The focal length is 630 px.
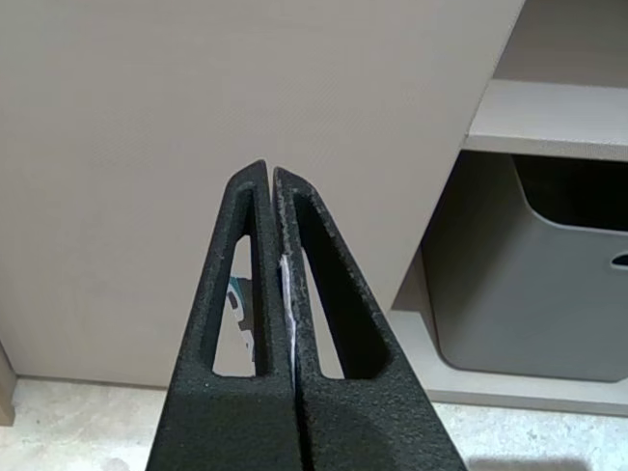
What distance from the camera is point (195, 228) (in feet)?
1.660

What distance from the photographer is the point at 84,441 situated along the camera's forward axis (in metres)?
0.698

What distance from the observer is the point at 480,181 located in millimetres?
660

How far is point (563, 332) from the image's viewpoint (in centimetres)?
70.6

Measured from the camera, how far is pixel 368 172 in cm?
46.3

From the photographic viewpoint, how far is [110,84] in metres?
0.389

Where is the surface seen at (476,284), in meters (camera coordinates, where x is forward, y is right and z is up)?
(0.683, 0.162, -0.049)

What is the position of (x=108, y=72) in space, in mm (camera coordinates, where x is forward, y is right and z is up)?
(382, -131, 103)

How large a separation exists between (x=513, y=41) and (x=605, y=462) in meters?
0.521

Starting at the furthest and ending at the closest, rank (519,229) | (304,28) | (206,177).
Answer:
(519,229)
(206,177)
(304,28)

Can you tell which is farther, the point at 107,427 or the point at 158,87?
the point at 107,427

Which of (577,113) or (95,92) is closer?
(95,92)

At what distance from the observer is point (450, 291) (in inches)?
29.55

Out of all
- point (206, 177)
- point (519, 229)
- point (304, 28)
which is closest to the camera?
point (304, 28)

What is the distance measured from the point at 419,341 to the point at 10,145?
0.550 meters

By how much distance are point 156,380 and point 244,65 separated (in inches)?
18.04

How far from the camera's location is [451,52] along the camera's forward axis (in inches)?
15.23

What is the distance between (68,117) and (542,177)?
65.3 cm

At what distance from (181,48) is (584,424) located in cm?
68.9

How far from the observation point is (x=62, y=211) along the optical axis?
48.3cm

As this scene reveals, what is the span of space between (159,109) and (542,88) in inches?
11.49

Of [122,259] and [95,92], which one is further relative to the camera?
[122,259]

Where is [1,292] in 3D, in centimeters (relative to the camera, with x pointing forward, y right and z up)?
(57.0, -30.1, -5.6)
